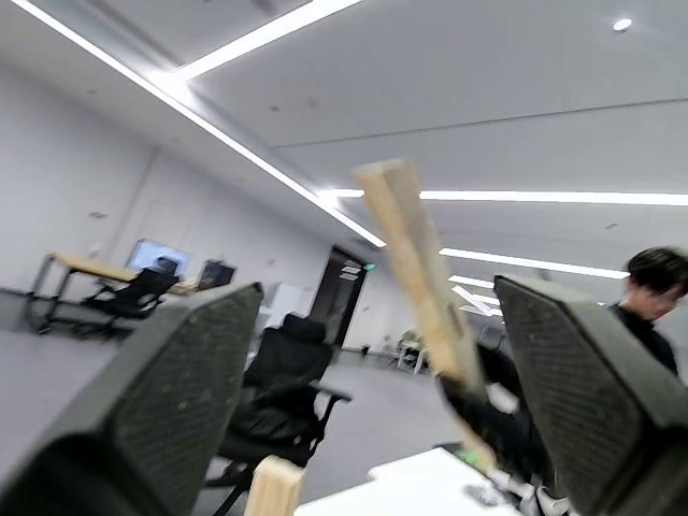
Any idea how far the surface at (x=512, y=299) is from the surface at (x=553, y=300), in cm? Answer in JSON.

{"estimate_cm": 1.6}

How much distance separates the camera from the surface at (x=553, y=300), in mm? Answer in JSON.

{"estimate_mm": 68}

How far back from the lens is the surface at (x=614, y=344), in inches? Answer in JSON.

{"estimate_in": 2.2}

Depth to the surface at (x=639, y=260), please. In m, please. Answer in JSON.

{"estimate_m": 1.147}

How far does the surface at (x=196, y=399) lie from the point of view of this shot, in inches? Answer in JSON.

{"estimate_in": 2.5}

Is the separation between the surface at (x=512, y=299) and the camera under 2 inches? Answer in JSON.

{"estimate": false}

